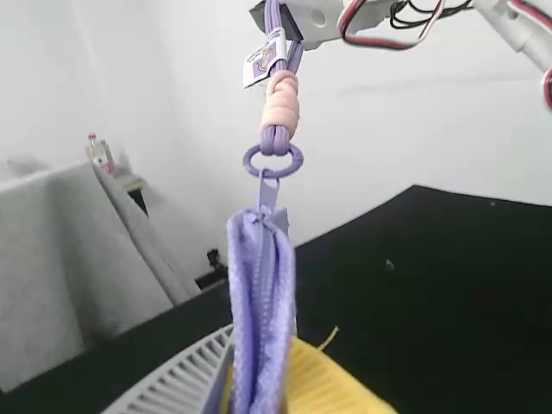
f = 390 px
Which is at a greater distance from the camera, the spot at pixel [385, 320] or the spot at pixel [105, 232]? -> the spot at pixel [105, 232]
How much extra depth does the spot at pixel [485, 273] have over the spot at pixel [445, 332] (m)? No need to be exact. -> 0.06 metres
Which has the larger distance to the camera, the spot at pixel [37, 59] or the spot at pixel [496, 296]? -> the spot at pixel [37, 59]
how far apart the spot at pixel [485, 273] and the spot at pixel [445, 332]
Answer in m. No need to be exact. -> 0.11 metres
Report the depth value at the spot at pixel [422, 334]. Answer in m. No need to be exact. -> 0.41 metres
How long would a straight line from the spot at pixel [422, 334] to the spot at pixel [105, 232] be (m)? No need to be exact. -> 0.50 metres
